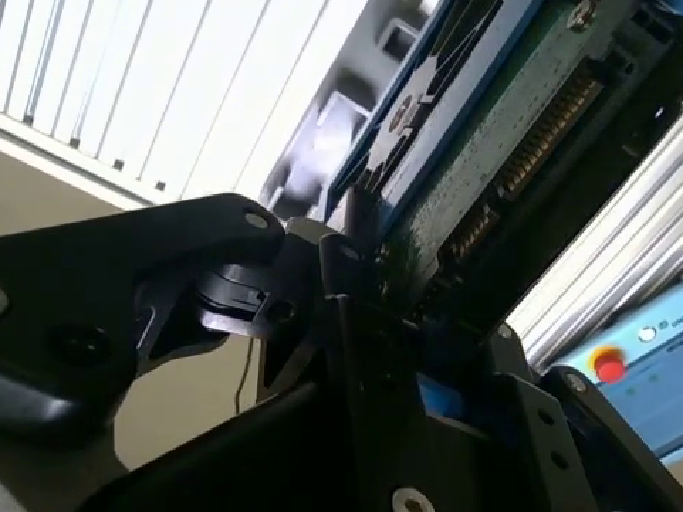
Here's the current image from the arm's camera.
> How far is point <470, 193> from where the picture was taken?
11.2 cm.
> How far is point <310, 295> from where the picture was taken?
11.8 cm.
> How far is point <378, 477> from where the picture was taken?
6.9 cm.
> How far is point <551, 162> from where the picture was taken?
10.0 cm.
> How far is point <22, 183> from where the picture was taken?
148.0 cm.
> How far is point <192, 281> from where the picture was taken?
10.6 cm.
> In this image, is point <323, 227> over 20 cm away from the camera? (yes/no)
No.
